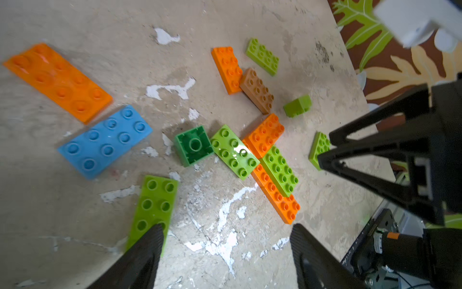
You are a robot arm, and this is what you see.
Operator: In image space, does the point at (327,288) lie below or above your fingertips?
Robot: below
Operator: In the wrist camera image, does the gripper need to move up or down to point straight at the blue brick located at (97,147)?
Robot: up
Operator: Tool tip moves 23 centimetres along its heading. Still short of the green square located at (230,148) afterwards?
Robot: no
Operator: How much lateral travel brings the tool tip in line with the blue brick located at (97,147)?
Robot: left: 11.1 centimetres
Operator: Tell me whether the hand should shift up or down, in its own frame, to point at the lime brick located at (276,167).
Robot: down
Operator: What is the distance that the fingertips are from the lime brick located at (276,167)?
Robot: 14.2 centimetres
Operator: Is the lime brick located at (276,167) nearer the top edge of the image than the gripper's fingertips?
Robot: yes
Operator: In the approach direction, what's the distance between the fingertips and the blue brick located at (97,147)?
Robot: 5.8 centimetres
